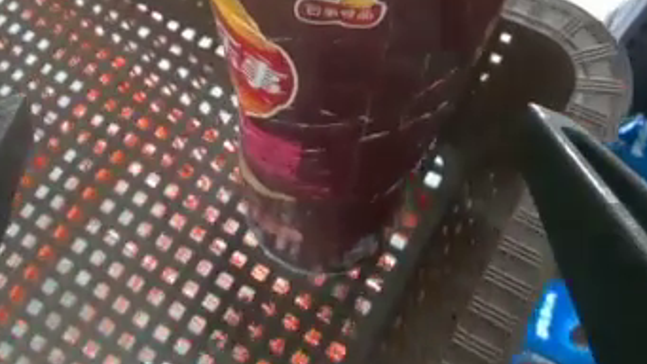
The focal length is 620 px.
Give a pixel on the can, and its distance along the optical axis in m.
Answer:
(378, 93), 0.120 m

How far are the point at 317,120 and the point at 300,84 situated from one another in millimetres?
14

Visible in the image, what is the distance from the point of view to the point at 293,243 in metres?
0.227

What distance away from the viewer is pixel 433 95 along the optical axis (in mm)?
132

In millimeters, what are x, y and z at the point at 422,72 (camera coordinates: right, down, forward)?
(18, -20, 118)

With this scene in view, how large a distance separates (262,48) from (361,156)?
45mm

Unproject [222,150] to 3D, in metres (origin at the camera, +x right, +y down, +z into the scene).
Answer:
(-0.049, -0.015, 0.298)

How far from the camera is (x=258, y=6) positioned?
9.8 centimetres

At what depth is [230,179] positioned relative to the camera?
0.965 feet

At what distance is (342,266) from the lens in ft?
0.834

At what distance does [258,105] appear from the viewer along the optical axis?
0.133 meters

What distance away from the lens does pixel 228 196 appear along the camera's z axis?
294 millimetres

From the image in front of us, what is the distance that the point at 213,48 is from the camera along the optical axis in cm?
31.9

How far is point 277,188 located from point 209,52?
166mm
